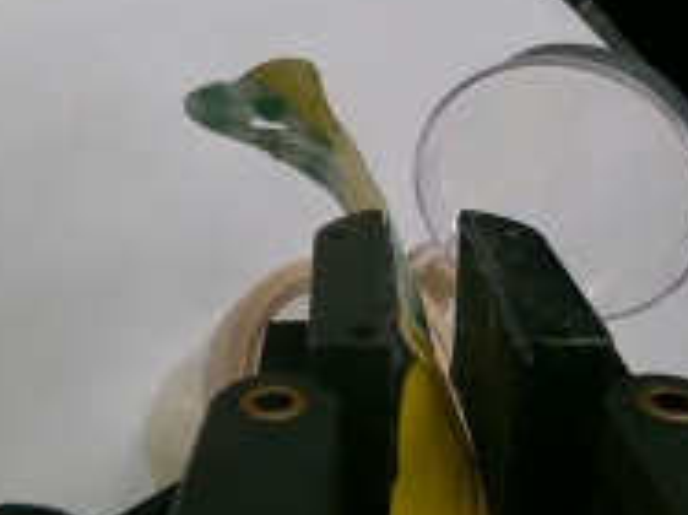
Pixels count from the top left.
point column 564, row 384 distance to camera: 7.9cm
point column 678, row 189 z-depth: 20.0cm
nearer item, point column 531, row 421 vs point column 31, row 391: Point column 531, row 421
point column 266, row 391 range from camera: 7.6cm
